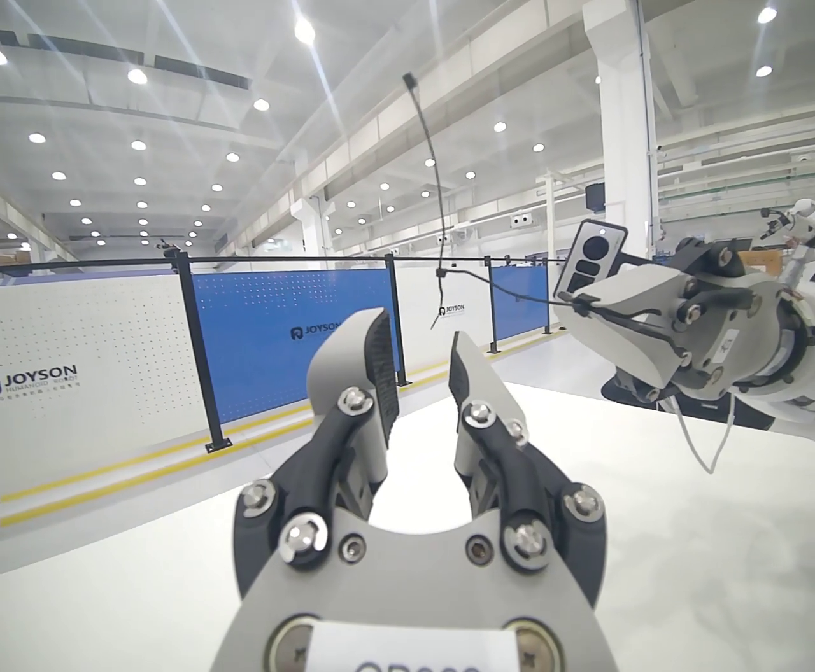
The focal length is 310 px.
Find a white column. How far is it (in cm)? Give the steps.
Pixel: (621, 95)
Edges: (601, 130), (654, 125)
Apparent size = sqrt((654 - 601)**2 + (130 - 125)**2) = 53 px
Physical size ~ 66.6 cm
Distance = focal length * physical size / apparent size = 310 * 66.6 / 53 = 389.5 cm
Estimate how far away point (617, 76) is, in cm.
383.5
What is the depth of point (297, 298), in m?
2.175
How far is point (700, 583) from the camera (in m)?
0.220
